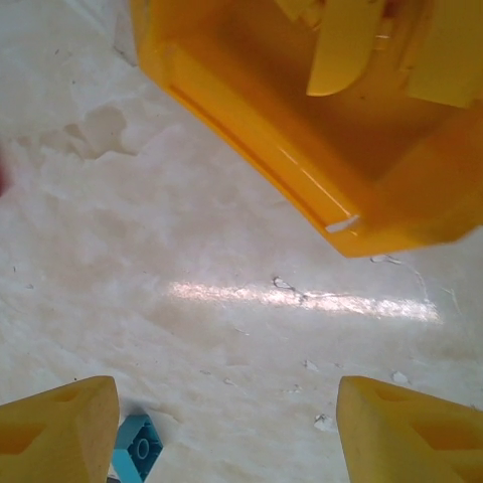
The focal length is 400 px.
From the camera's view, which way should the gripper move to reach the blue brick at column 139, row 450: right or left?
left
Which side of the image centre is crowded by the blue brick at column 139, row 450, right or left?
left
